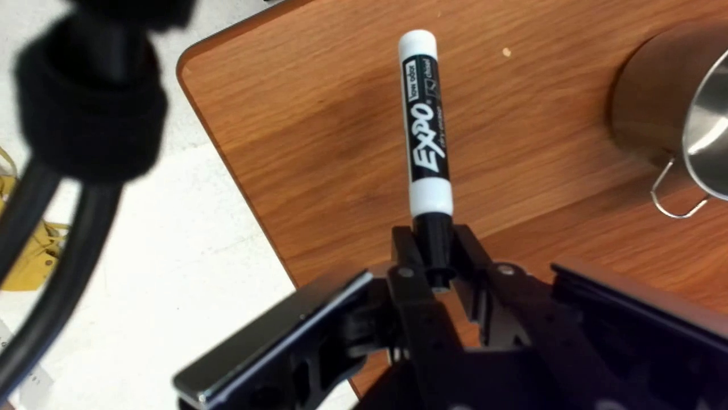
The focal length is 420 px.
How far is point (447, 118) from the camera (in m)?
0.267
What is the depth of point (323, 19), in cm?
24.1
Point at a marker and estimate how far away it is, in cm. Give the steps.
Location: (430, 188)
Edges: (407, 150), (446, 147)
Span in pixels = √((446 − 407)² + (150 − 147)²) = 39 px
Actual span ≈ 1.6 cm
Distance from the camera = focal length × actual span / span in pixels = 420 × 1.6 / 39 = 17.2 cm
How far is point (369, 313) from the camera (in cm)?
11.9
